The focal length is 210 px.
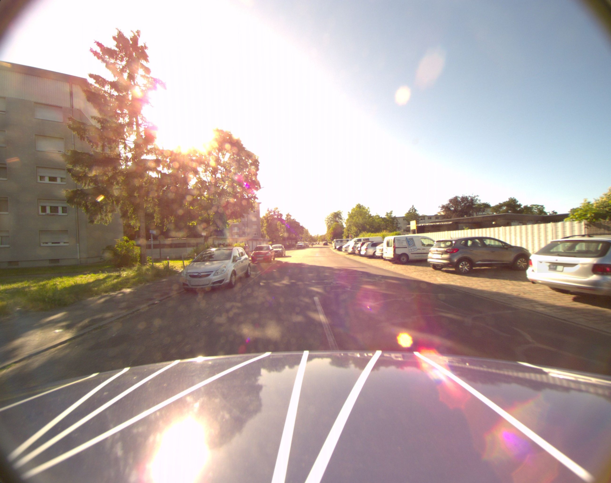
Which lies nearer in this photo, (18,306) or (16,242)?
(18,306)

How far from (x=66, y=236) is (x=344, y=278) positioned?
24.4 metres

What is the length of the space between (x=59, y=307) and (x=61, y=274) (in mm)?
11319

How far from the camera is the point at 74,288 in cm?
797

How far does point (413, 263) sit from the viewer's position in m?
14.2

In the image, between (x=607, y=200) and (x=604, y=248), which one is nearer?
(x=604, y=248)

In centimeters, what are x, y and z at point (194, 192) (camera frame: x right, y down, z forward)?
(-982, -453, 1884)

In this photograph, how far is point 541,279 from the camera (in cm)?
527

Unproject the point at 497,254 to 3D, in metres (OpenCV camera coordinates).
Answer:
(7.96, 0.43, 8.95)

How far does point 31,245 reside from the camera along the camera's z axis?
17.6 m

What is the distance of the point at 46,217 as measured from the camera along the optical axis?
18.0 meters

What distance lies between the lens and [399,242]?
13384 mm

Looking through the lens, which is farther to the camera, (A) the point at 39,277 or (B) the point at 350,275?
(A) the point at 39,277

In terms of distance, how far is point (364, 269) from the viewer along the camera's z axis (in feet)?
40.2

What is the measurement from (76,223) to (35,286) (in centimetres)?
1267

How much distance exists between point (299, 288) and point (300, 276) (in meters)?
2.60

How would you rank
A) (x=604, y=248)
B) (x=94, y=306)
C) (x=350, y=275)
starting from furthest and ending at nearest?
(x=350, y=275), (x=94, y=306), (x=604, y=248)

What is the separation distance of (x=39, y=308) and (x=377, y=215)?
55.2m

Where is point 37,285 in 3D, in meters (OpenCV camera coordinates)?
(-12.56, 1.94, 10.00)

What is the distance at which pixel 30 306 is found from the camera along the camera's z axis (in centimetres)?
538

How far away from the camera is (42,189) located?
17.9 meters

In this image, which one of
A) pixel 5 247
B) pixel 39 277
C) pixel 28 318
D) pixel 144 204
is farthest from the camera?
pixel 5 247

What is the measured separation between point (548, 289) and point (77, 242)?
29.2 meters
